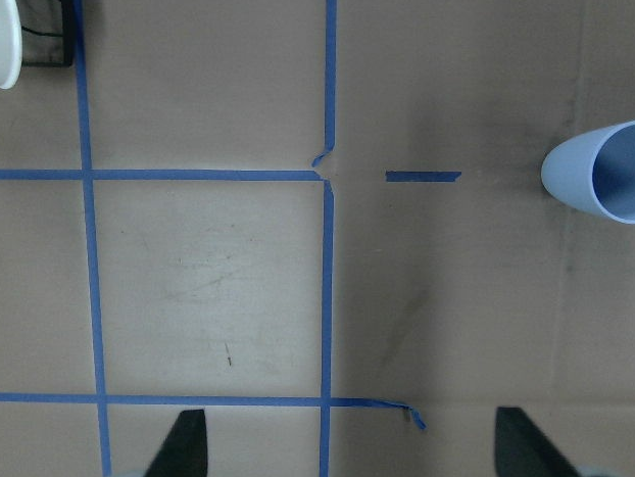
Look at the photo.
Are the camera and the spot at [591, 121] less than 0.8 m apart? Return a boolean.
true
For this image, determine the depth of the spot at [369, 74]. Answer in a sentence.
The depth is 0.451 m.
Next, the distance between the spot at [369, 74] and the spot at [42, 164]. Tell me briefly.
Just about 0.333 m.
distance from camera to the spot at [559, 322]? Tell me briefly.
About 0.485 m.
What distance separates the spot at [319, 112] from the camera? Tell me briefly.
Estimated at 0.457 m.
Along the viewing direction, how far away is the spot at [226, 65]? Tell me briefly.
Around 0.452 m.
